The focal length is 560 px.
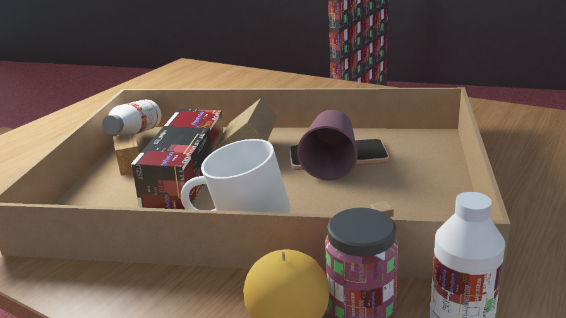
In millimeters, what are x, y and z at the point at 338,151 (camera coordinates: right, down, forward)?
(86, -12, 868)

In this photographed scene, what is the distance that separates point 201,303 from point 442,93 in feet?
1.777

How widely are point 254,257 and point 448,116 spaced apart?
0.466 meters

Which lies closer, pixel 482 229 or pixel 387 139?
pixel 482 229

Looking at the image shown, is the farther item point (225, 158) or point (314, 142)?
point (314, 142)

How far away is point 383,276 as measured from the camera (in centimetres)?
52.8

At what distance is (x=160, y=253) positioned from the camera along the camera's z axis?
2.177 ft

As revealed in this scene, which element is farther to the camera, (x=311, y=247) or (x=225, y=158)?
(x=225, y=158)

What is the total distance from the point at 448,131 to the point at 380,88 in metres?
0.135

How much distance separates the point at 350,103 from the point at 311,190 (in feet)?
0.737

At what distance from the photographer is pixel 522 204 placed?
73.5 cm

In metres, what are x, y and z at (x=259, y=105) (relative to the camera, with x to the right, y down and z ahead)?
(-0.038, -0.085, 0.898)

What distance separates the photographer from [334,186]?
0.802 meters

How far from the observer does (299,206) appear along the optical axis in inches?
29.92

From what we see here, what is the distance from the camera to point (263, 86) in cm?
120.8

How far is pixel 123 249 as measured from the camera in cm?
67.0

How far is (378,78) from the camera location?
8.034ft
